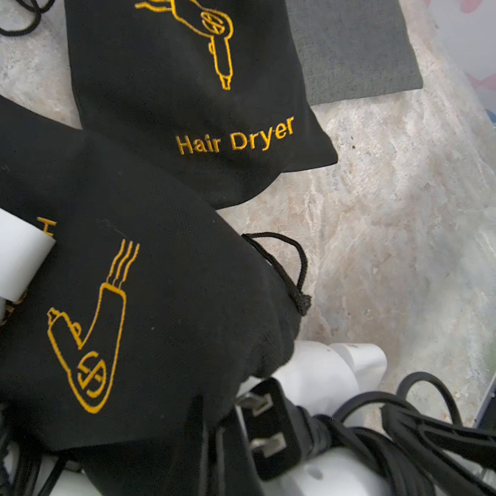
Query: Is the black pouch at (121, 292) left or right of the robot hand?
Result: left
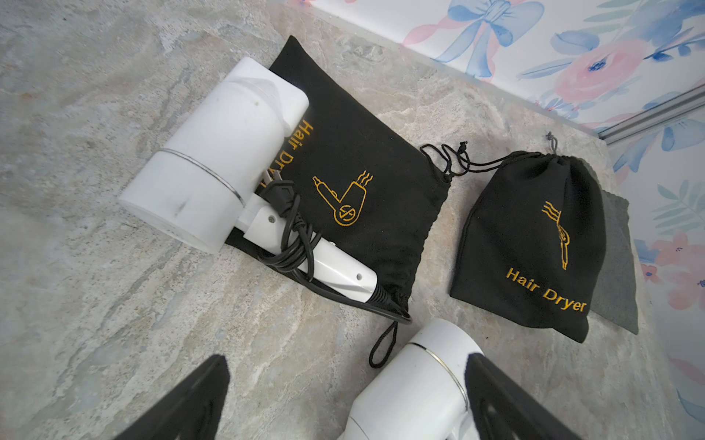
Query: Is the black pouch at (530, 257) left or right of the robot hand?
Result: right
